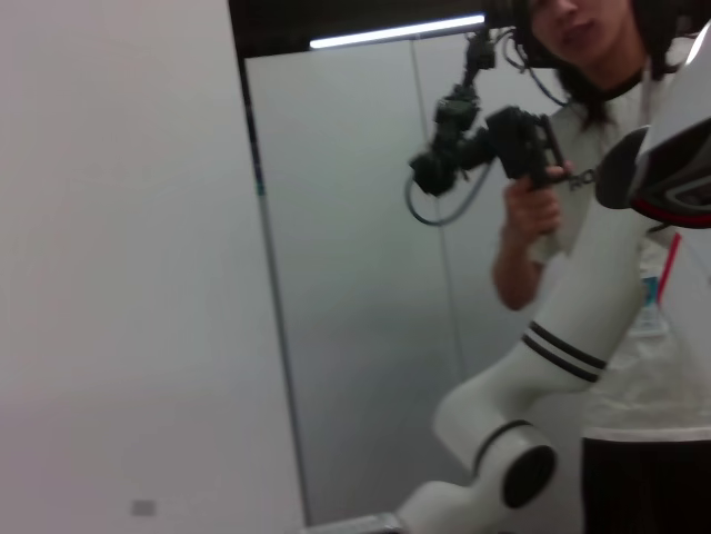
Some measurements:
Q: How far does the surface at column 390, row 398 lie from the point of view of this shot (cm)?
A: Approx. 153.5 cm
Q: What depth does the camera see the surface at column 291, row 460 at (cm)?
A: Approx. 94.3 cm
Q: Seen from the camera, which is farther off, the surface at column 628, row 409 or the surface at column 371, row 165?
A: The surface at column 371, row 165
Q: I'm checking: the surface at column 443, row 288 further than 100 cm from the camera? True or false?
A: True
